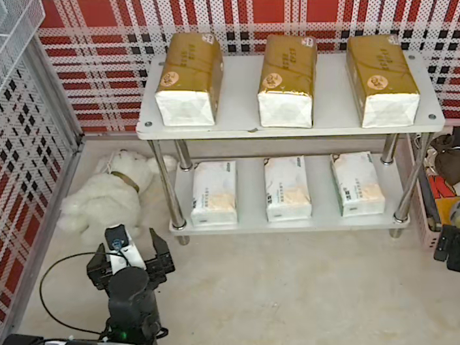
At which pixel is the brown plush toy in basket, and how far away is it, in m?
(453, 164), 1.044 m
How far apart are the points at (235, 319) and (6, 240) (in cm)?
50.5
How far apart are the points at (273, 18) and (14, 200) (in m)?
0.678
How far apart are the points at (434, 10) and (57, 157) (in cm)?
97.2
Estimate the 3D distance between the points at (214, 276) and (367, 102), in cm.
49.2
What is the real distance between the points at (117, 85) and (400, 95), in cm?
74.4
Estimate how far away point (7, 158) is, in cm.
99.3
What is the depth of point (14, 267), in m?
1.006
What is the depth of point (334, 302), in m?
0.954
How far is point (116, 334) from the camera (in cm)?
71.7
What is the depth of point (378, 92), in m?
0.711
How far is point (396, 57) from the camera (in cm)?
77.2
